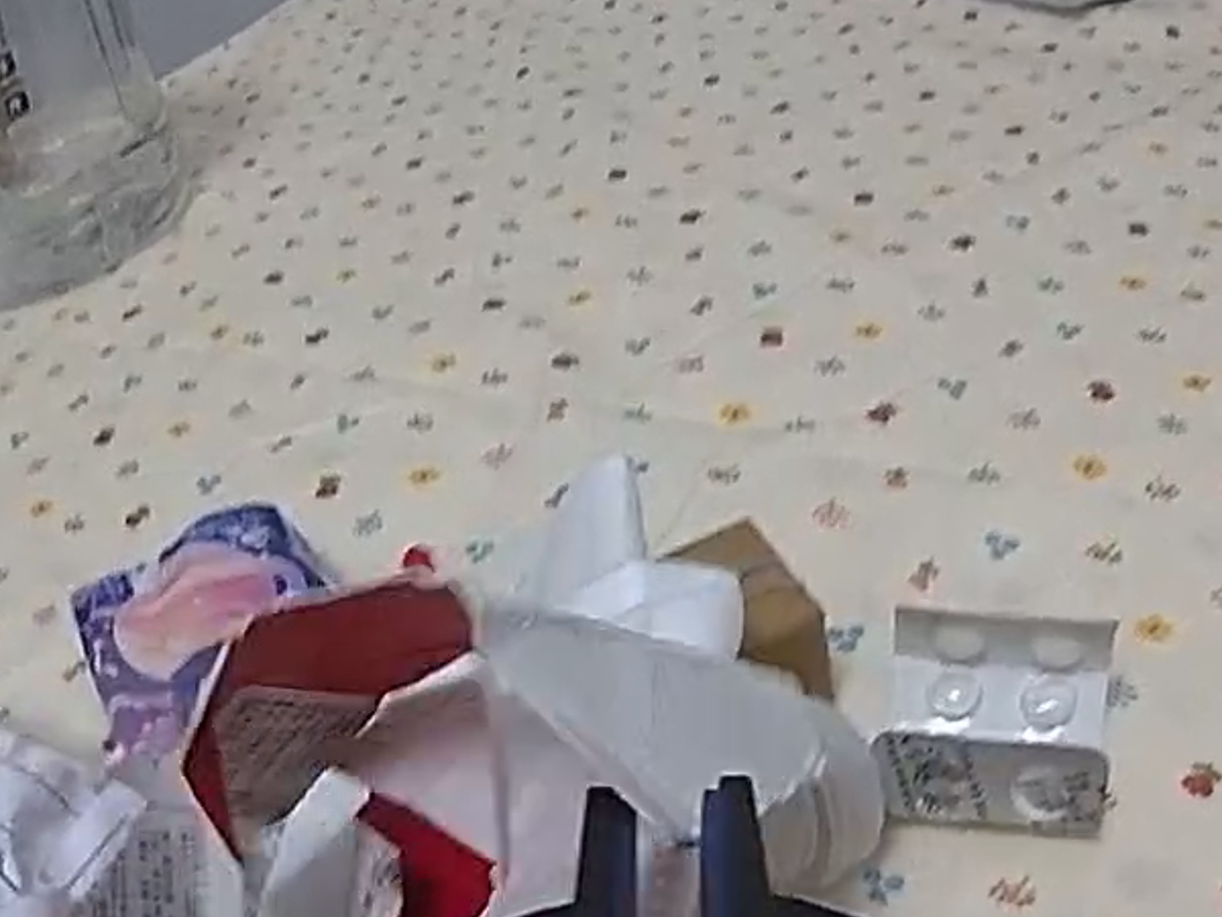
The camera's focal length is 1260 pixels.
**Question:** To fix the centring error on the pill blister pack, should the camera be rotated left or right?
(A) right
(B) left
**Answer:** A

**Question:** Suppose a robot drags the pill blister pack a little to the right. Relative to the image, is that toward the centre or away from the centre?
(A) away from the centre
(B) toward the centre
**Answer:** A

